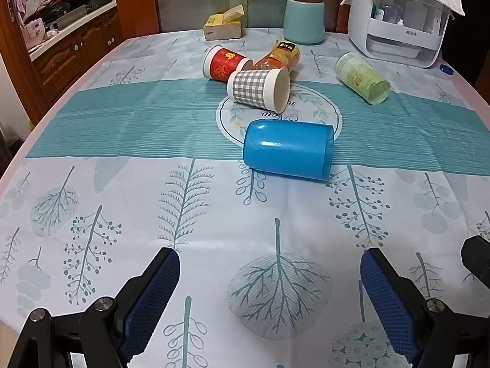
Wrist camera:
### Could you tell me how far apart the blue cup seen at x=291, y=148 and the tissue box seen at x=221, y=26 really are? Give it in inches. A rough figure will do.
20 in

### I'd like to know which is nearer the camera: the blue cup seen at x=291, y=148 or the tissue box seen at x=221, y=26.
the blue cup

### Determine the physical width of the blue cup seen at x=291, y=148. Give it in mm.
62 mm

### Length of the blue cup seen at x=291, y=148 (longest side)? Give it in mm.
100 mm

